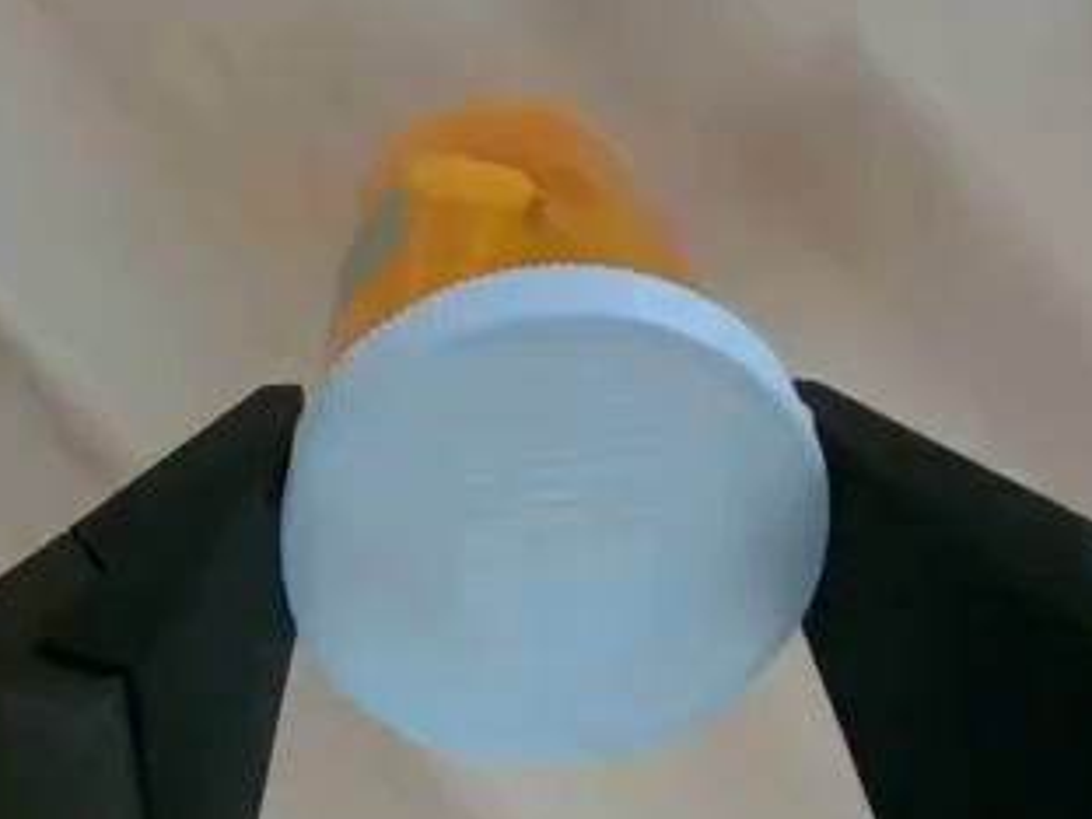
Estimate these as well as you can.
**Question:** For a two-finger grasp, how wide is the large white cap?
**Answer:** 4.1 centimeters

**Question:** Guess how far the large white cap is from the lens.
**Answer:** 8.5 centimeters

